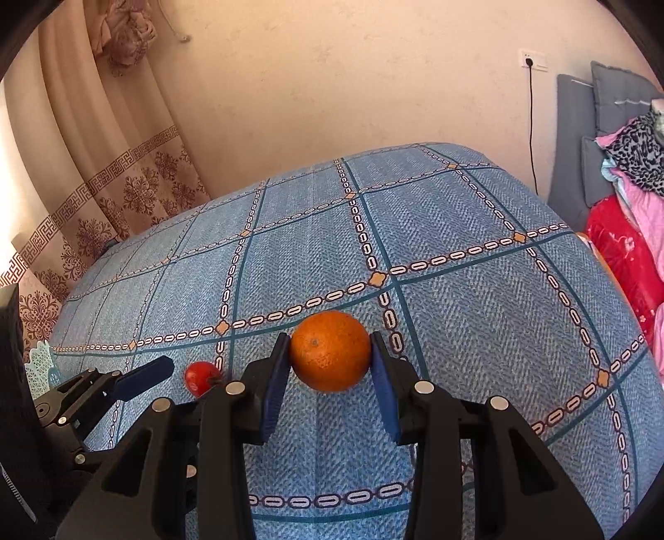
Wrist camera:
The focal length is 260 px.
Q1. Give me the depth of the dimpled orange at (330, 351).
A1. approx. 3.9 in

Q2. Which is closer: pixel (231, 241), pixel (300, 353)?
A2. pixel (300, 353)

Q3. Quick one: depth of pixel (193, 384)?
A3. approx. 5.4 in

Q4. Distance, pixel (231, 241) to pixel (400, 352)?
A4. approx. 8.8 in

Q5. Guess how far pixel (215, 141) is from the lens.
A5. approx. 33.3 in

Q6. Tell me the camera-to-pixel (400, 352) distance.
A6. approx. 5.4 in

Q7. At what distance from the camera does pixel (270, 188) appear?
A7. approx. 14.2 in

